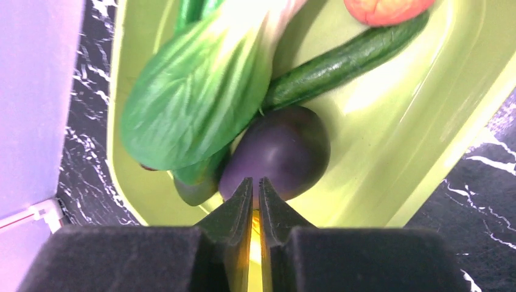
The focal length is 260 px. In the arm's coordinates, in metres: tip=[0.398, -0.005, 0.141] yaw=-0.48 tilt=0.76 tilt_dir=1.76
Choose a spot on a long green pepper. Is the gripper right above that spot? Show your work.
Long green pepper: pixel (347, 61)
Where the gripper would land: (294, 154)
Offset right in the picture ≈ 0.025 m
Offset up in the picture ≈ 0.067 m
Picture right, in the arm's axes = (cos(yaw), sin(yaw)) = (cos(-0.48), sin(-0.48)) = (0.887, -0.462)
Picture up, in the arm's axes = (-sin(yaw), cos(yaw)) = (0.462, 0.887)
Move = offset right × picture right + offset up × picture up = 0.025 × (0.887, -0.462) + 0.067 × (0.462, 0.887) = (0.053, 0.048) m
New position = tip + move = (0.398, -0.005) + (0.053, 0.048) = (0.451, 0.043) m
Distance to move = √(0.053² + 0.048²) = 0.072 m
Lined up (within 0.02 m)? 0.072 ≥ 0.02, so no
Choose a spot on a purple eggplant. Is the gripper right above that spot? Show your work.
Purple eggplant: pixel (280, 152)
Where the gripper would land: (294, 154)
Offset right in the picture ≈ -0.009 m
Offset up in the picture ≈ 0.001 m
Picture right, in the arm's axes = (cos(yaw), sin(yaw)) = (cos(-0.48), sin(-0.48)) = (0.887, -0.462)
Picture up, in the arm's axes = (-sin(yaw), cos(yaw)) = (0.462, 0.887)
Move = offset right × picture right + offset up × picture up = -0.009 × (0.887, -0.462) + 0.001 × (0.462, 0.887) = (-0.008, 0.005) m
New position = tip + move = (0.398, -0.005) + (-0.008, 0.005) = (0.390, 0.000) m
Distance to move = √((-0.008)² + 0.005²) = 0.009 m
Lined up (within 0.02 m)? 0.009 < 0.02, so yes
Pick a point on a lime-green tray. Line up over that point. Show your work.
Lime-green tray: pixel (389, 152)
Where the gripper would land: (294, 154)
Offset right in the picture ≈ 0.061 m
Offset up in the picture ≈ -0.007 m
Picture right, in the arm's axes = (cos(yaw), sin(yaw)) = (cos(-0.48), sin(-0.48)) = (0.887, -0.462)
Picture up, in the arm's axes = (-sin(yaw), cos(yaw)) = (0.462, 0.887)
Move = offset right × picture right + offset up × picture up = 0.061 × (0.887, -0.462) + (-0.007) × (0.462, 0.887) = (0.051, -0.034) m
New position = tip + move = (0.398, -0.005) + (0.051, -0.034) = (0.449, -0.039) m
Distance to move = √(0.051² + (-0.034)²) = 0.061 m
Lined up already (within 0.02 m)? 0.061 ≥ 0.02, so no
